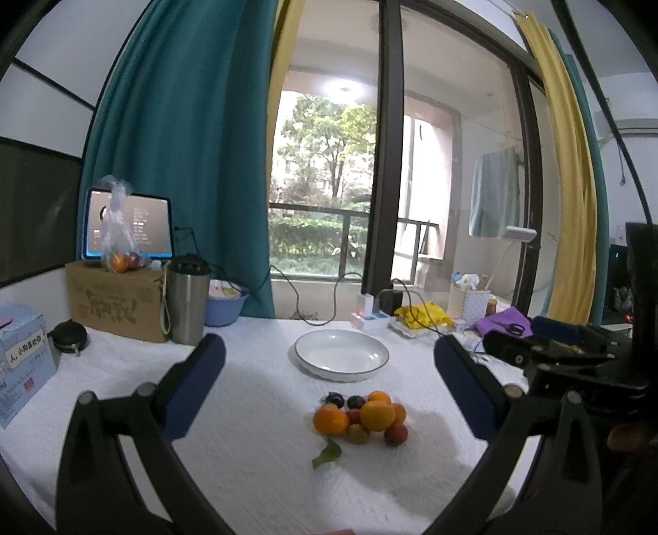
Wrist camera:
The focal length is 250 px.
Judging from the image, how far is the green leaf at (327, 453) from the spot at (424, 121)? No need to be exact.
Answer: My estimate is 965 mm.
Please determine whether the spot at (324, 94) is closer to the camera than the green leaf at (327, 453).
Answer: No.
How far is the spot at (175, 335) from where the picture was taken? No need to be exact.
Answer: 409 mm.
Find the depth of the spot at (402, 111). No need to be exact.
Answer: Estimated at 669 mm.
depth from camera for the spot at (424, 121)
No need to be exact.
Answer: Maybe 750 mm.
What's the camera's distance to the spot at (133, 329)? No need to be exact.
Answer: Depth: 374 mm.
